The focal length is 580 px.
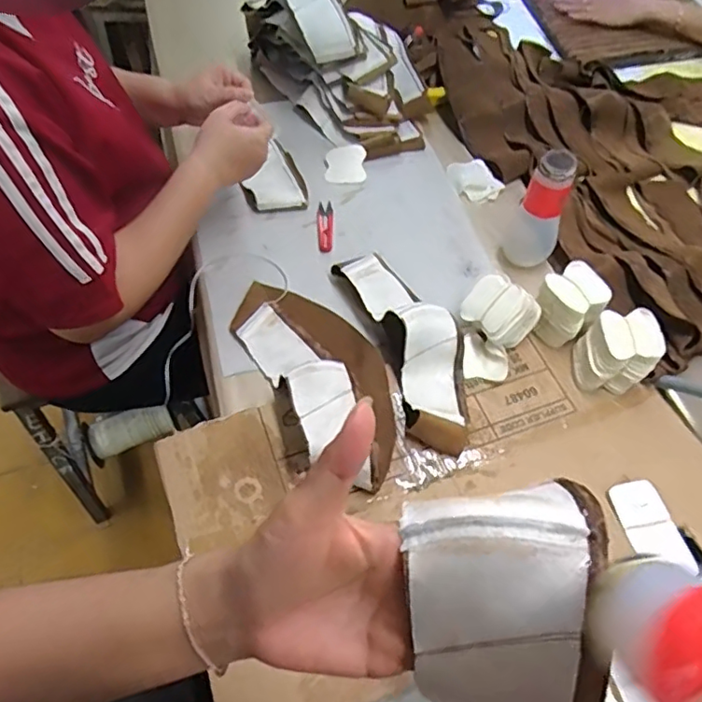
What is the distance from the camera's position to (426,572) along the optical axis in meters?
0.246

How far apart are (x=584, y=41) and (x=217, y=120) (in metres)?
0.731

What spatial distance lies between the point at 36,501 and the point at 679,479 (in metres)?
1.356

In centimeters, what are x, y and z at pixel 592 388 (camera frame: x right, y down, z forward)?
(29.7, 4.7, 71.2)

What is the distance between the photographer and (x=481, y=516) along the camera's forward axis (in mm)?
244

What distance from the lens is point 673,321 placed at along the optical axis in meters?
0.719

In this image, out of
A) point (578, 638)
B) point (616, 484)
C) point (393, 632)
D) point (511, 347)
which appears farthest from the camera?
point (511, 347)

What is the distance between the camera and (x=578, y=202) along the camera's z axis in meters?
0.861

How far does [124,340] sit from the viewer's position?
0.824 metres

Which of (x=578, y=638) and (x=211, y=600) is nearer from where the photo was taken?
(x=578, y=638)

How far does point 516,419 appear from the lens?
0.697m

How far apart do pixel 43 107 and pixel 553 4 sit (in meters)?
0.970

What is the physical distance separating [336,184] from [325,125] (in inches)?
4.88

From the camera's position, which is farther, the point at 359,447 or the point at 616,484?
the point at 616,484

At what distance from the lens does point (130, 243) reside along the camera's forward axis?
2.238 ft

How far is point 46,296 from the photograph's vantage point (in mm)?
599

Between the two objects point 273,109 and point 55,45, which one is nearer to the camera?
point 55,45

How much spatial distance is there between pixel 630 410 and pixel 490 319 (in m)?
0.200

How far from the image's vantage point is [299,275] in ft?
2.678

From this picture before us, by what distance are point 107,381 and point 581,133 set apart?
0.831 meters

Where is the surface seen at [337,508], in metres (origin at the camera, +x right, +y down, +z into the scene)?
(-0.006, 0.066, 0.242)

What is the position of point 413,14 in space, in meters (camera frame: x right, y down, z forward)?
(0.114, -0.616, 1.058)

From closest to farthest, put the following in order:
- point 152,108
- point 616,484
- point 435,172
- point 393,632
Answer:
point 393,632
point 616,484
point 152,108
point 435,172
